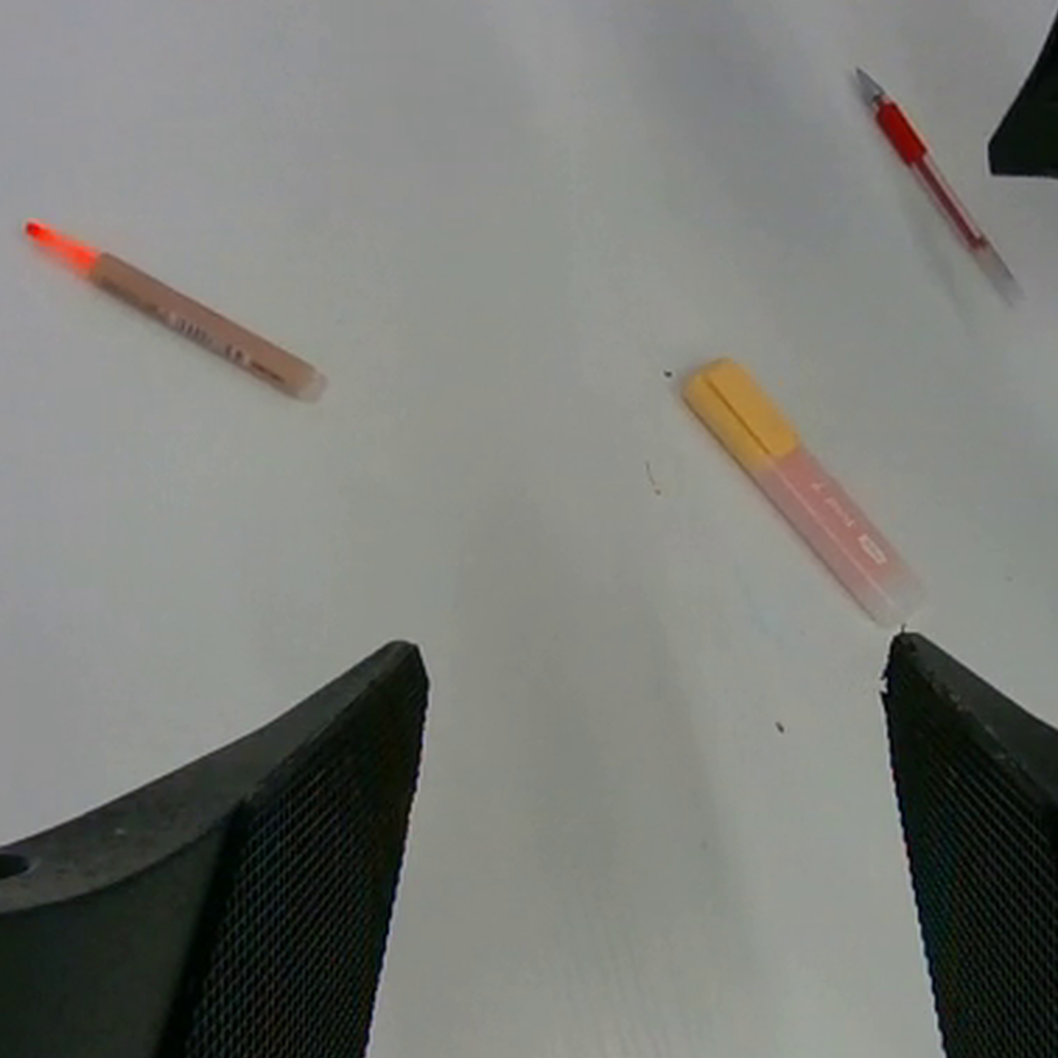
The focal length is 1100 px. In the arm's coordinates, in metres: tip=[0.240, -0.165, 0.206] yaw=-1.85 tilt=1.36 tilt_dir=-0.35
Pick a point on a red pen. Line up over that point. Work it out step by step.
Red pen: pixel (888, 116)
Where the gripper would land: (437, 882)
Gap right in the image ≈ 0.174 m
Gap up in the image ≈ 0.346 m
Image right, in the arm's axes = (cos(yaw), sin(yaw)) = (cos(-1.85), sin(-1.85)) = (-0.276, -0.961)
Image up, in the arm's axes = (-sin(yaw), cos(yaw)) = (0.961, -0.276)
Move = gap right × image right + gap up × image up = 0.174 × (-0.276, -0.961) + 0.346 × (0.961, -0.276) = (0.284, -0.263) m
Target = tip + move = (0.240, -0.165) + (0.284, -0.263) = (0.524, -0.428) m
Distance to move = √(0.284² + (-0.263)²) = 0.387 m
Lined up before the move (within 0.02 m)? 0.387 ≥ 0.02, so no
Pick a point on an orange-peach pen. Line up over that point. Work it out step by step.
Orange-peach pen: pixel (155, 298)
Where the gripper would land: (437, 882)
Gap right in the image ≈ -0.108 m
Gap up in the image ≈ 0.175 m
Image right, in the arm's axes = (cos(yaw), sin(yaw)) = (cos(-1.85), sin(-1.85)) = (-0.276, -0.961)
Image up, in the arm's axes = (-sin(yaw), cos(yaw)) = (0.961, -0.276)
Move = gap right × image right + gap up × image up = -0.108 × (-0.276, -0.961) + 0.175 × (0.961, -0.276) = (0.198, 0.055) m
Target = tip + move = (0.240, -0.165) + (0.198, 0.055) = (0.438, -0.110) m
Distance to move = √(0.198² + 0.055²) = 0.205 m
Lined up before the move (within 0.02 m)? 0.205 ≥ 0.02, so no
